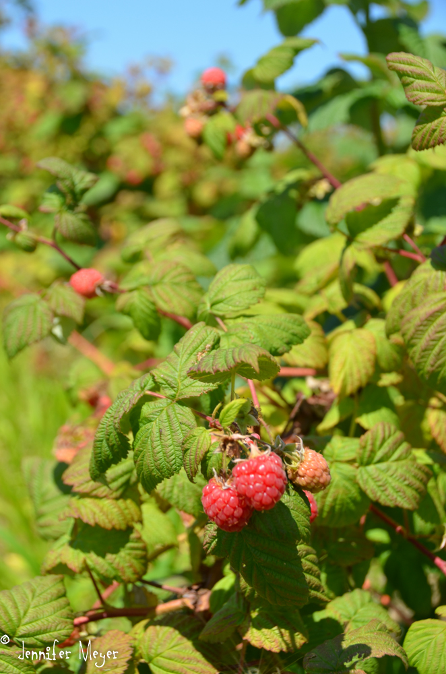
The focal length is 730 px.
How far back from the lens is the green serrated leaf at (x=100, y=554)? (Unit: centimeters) 33.0 cm
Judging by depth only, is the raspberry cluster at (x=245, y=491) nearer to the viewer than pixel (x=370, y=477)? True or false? true
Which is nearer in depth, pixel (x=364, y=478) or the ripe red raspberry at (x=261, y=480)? the ripe red raspberry at (x=261, y=480)
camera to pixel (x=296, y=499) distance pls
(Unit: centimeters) 26.4 cm
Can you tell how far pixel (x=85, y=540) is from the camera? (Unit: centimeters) 33.5 cm
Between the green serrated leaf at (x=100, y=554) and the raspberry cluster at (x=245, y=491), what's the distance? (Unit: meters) 0.121 m
